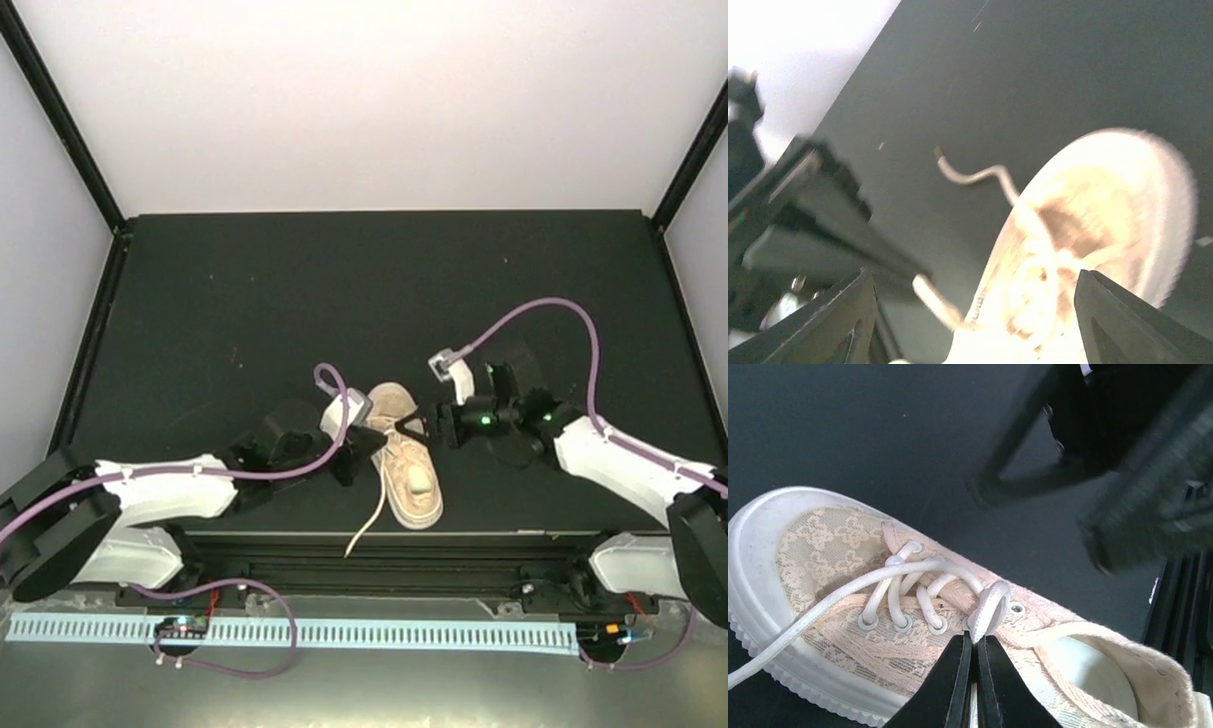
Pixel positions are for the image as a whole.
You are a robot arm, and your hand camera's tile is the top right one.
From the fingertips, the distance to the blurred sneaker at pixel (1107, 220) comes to 0.10 m.
